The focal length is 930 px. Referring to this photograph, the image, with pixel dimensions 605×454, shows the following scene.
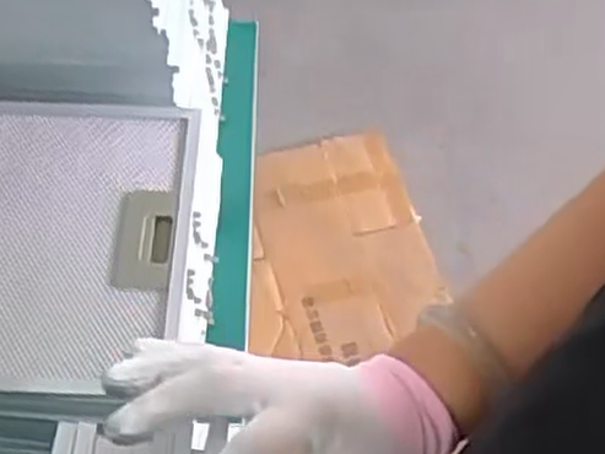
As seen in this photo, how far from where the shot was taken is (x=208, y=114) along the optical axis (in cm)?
93.8

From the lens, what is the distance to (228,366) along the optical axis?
42.2 cm

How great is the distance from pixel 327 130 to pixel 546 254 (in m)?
1.481

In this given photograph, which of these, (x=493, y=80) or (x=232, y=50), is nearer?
(x=232, y=50)

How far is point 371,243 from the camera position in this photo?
5.698 feet

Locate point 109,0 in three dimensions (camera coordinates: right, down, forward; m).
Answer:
(-0.138, -0.161, 0.672)

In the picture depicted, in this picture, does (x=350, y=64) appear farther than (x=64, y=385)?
Yes

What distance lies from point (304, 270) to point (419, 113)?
0.507 meters

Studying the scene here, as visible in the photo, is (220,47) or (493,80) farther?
(493,80)

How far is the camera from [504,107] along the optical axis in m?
2.110

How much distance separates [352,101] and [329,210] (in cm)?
28.2

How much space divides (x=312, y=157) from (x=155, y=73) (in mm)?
1143

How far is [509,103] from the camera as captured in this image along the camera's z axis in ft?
6.998

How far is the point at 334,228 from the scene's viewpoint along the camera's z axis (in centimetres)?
176.2

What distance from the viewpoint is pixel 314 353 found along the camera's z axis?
1666 millimetres

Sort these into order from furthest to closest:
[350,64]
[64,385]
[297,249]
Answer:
[350,64], [297,249], [64,385]

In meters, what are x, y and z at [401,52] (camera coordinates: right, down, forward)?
(0.200, -0.354, 1.963)

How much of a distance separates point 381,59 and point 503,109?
334 mm

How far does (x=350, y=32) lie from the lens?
1898mm

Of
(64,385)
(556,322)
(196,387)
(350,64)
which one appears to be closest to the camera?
(196,387)

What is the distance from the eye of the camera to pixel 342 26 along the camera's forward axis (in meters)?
1.888

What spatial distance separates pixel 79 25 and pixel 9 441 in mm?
324

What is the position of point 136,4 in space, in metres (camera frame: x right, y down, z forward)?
(-0.120, -0.160, 0.681)
